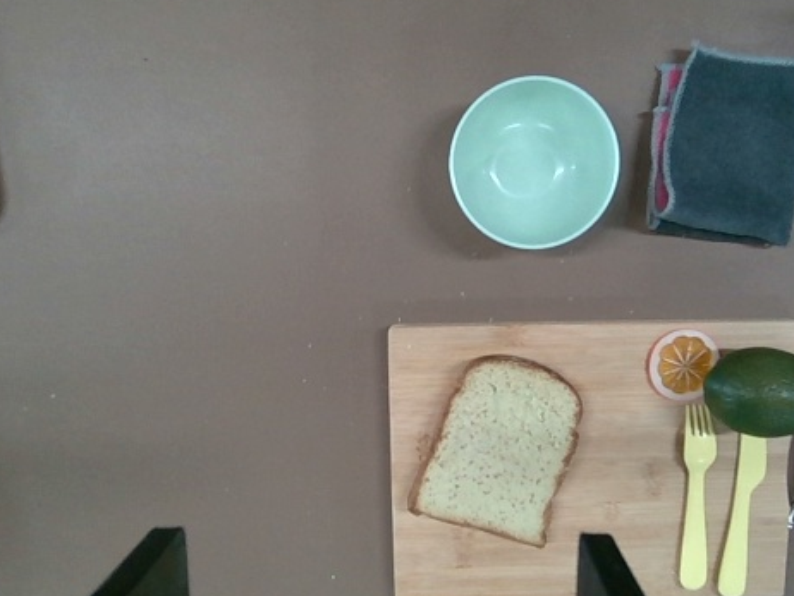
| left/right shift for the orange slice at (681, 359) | 0.211 m right |
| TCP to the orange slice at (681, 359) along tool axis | 0.357 m |
